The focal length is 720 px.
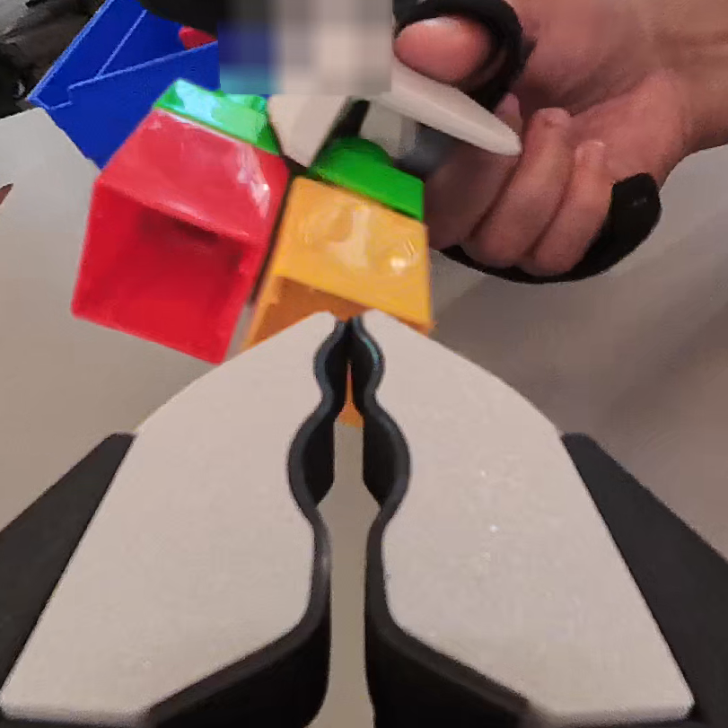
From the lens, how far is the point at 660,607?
2.84 inches

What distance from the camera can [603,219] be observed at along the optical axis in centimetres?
24.2

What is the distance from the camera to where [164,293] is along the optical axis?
0.483 feet

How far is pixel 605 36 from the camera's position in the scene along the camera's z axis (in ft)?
0.81

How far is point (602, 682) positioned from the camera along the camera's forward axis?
0.07 m

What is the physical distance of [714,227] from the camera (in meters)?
0.33
